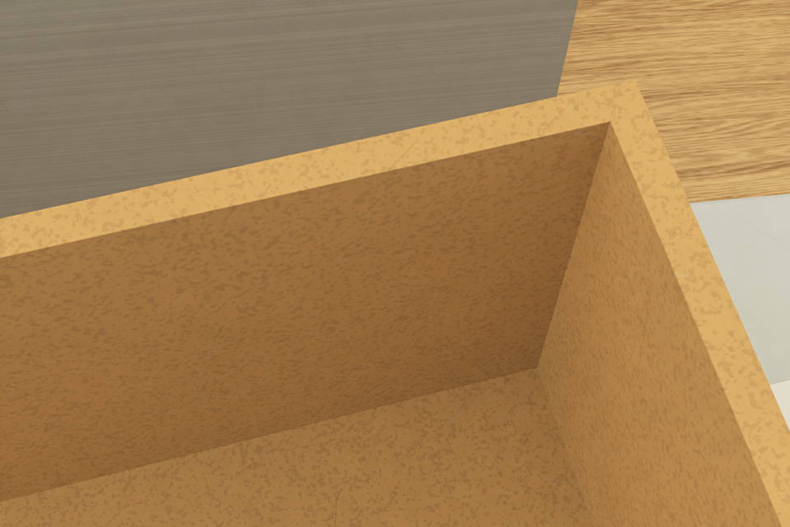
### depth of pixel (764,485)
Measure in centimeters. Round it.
22

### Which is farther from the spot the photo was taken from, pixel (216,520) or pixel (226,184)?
pixel (216,520)

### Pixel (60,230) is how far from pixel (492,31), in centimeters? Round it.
64

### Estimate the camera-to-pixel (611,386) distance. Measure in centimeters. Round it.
30

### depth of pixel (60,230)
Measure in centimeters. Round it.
24

